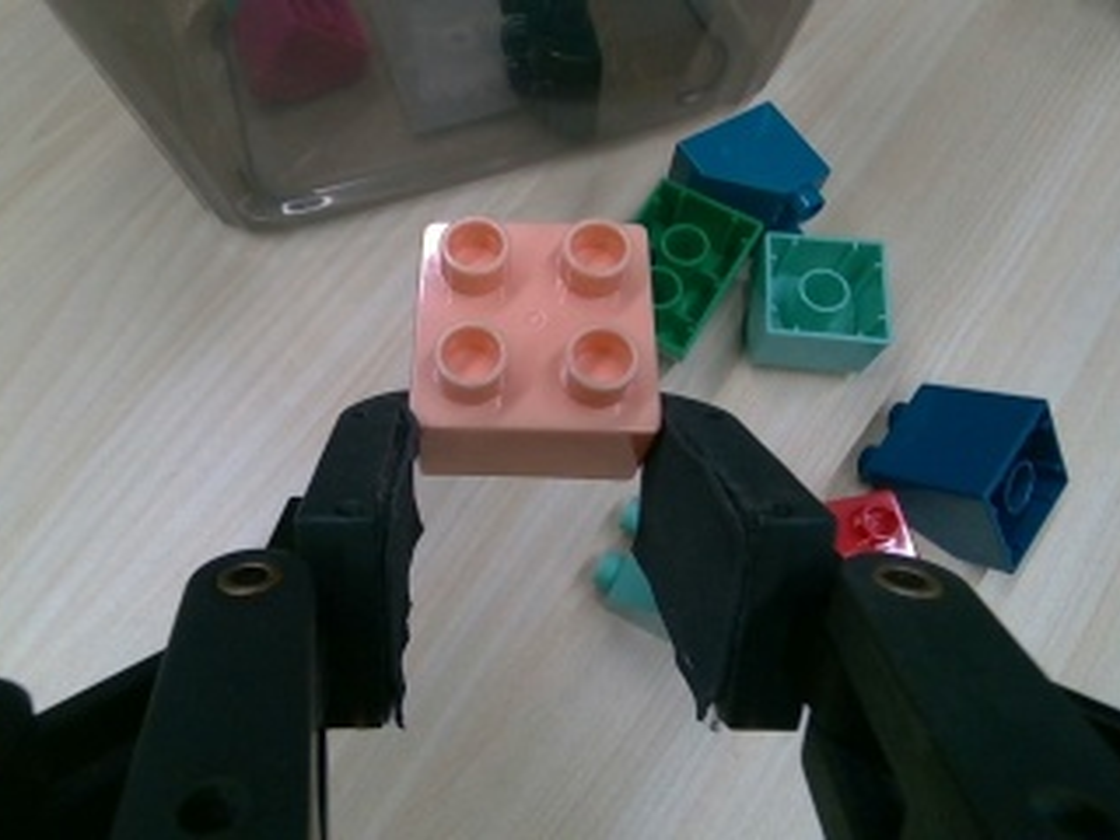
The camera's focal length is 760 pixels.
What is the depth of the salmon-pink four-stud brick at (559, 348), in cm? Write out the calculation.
Actual size: about 3.1 cm
Edge pixels: (419, 345), (657, 351)
Apparent size = sqrt((657 - 419)^2 + (351 - 345)^2) = 238 px
Distance from the camera = focal length * actual size / apparent size = 760 * 3.1 / 238 = 9.9 cm
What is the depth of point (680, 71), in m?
0.224
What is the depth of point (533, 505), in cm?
20.8
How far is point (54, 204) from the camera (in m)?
0.259
